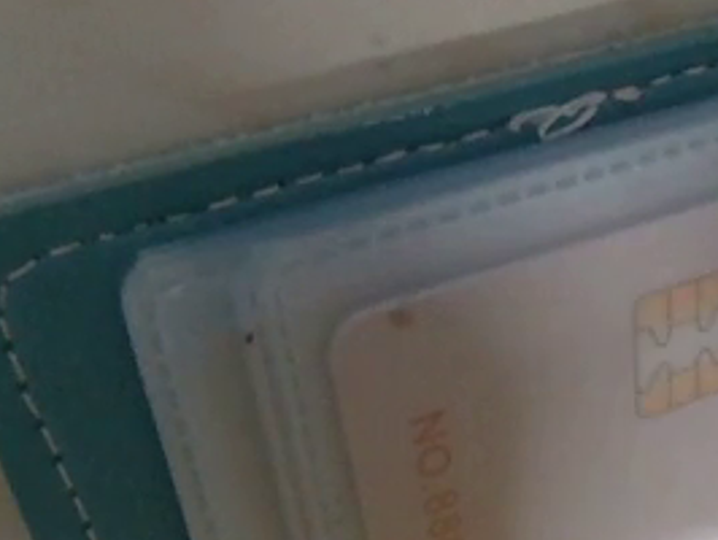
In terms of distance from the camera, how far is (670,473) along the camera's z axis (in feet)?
0.27

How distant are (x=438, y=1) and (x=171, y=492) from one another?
0.127ft

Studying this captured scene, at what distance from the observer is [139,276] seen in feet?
0.23

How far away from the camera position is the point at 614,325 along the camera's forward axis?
76 millimetres

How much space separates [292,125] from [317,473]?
2.4 cm

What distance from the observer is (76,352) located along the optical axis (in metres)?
0.07

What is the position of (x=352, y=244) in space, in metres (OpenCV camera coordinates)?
(0.000, -0.002, 0.069)

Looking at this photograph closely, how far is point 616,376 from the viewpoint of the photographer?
7.8 centimetres

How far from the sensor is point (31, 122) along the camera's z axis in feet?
0.23

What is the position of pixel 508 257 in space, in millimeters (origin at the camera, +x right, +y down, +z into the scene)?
(10, -1, 72)

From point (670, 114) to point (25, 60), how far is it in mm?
43

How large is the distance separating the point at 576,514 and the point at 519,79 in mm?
34

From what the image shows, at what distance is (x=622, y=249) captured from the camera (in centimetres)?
7.4

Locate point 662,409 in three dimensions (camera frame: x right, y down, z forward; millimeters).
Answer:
(24, 11, 80)

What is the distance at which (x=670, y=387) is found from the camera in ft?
0.26

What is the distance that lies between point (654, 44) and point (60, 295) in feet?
0.15

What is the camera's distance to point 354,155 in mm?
73
